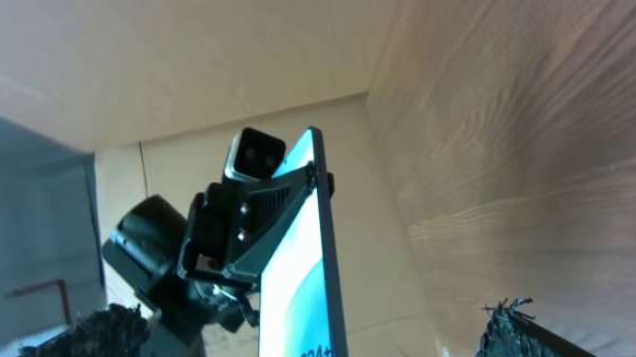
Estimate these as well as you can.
Input: Which way, and how far, should the hand shift sideways to be centered on the phone? Use inches.
Output: left: 0.2
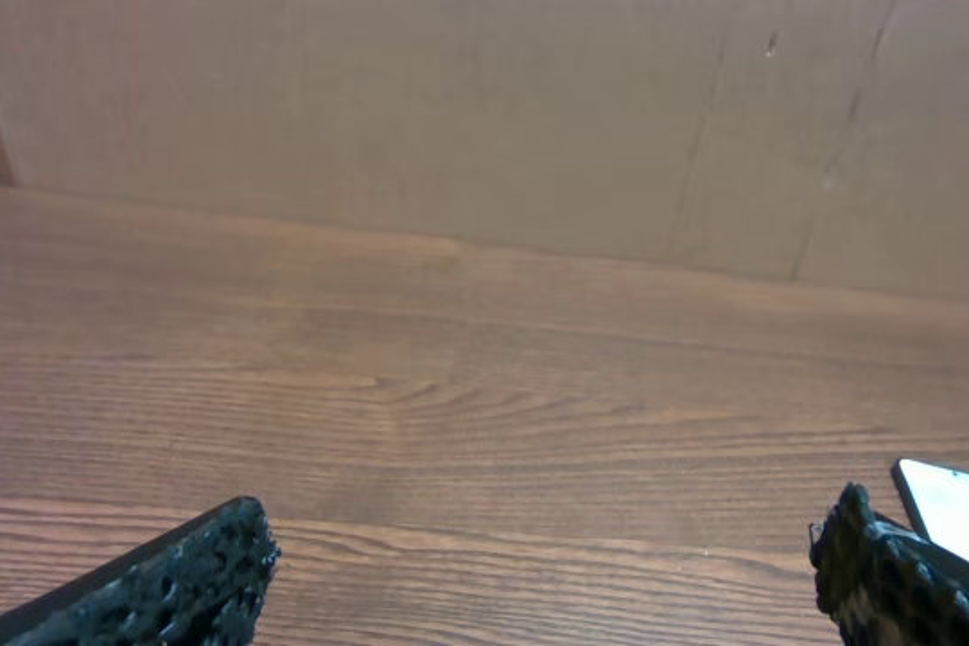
Input: Which way, and how far, should the hand shift sideways to be centered on the phone? Use inches.
Output: right: 9.9
